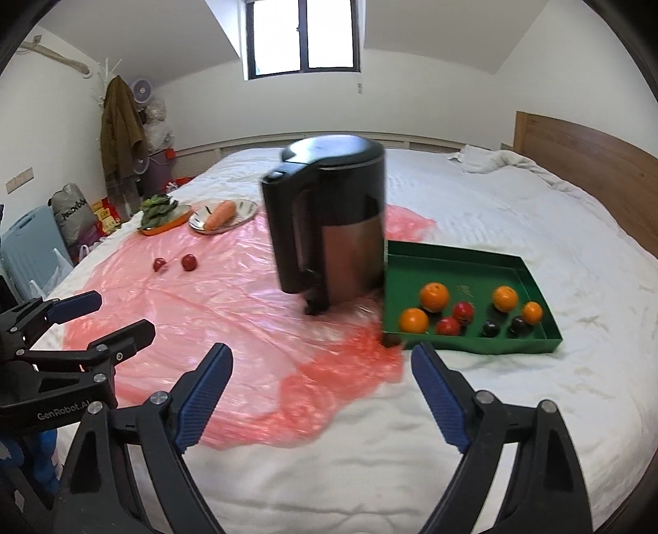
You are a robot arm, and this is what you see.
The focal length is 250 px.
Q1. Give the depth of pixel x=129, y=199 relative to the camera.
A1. approximately 63.8 inches

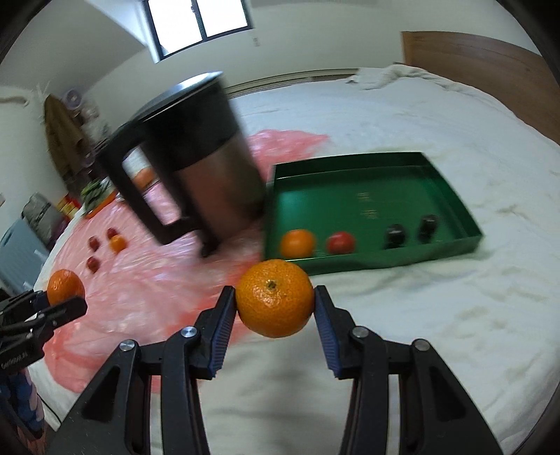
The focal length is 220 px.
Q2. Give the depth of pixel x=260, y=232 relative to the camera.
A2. approximately 11.9 inches

